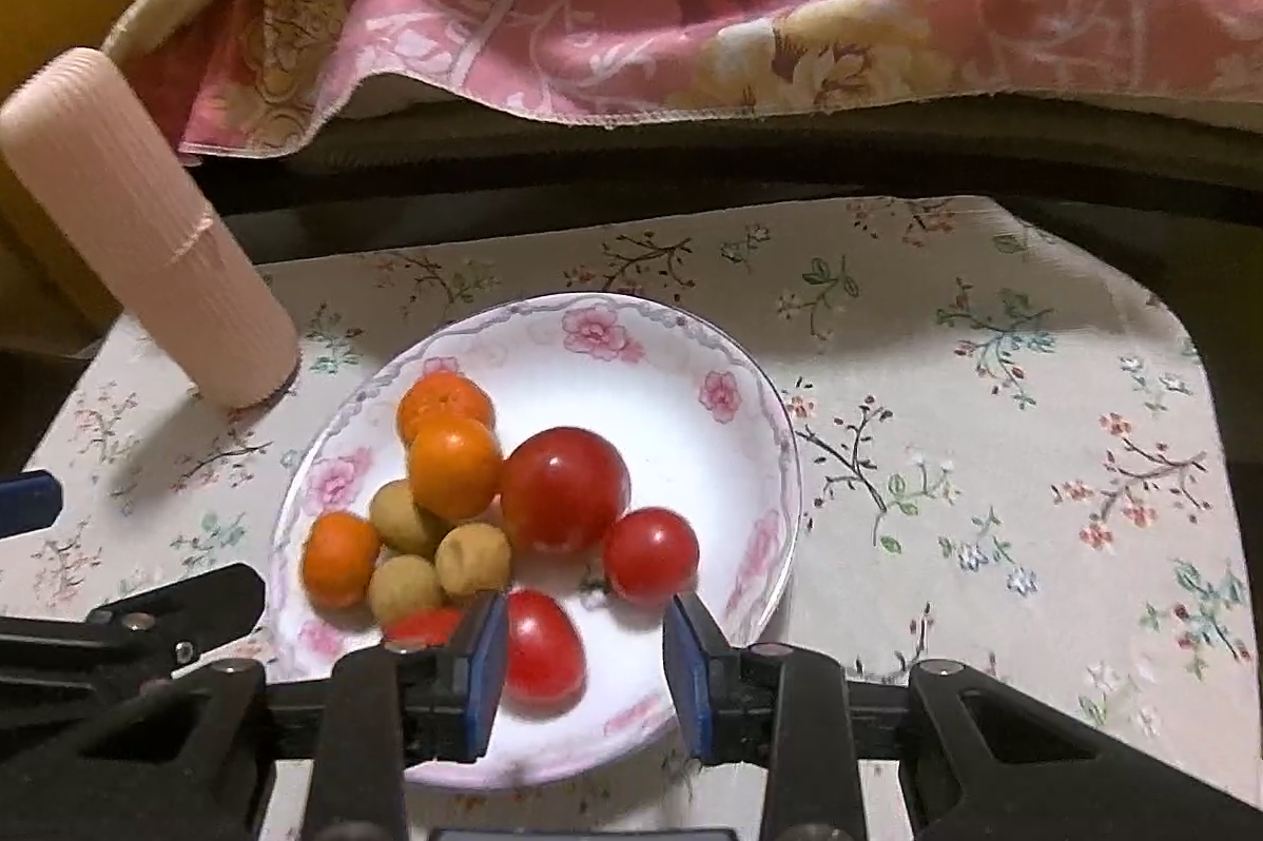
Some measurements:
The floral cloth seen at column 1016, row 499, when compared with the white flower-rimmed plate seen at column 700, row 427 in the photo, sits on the right.
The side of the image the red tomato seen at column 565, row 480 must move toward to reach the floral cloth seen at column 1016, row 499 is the right.
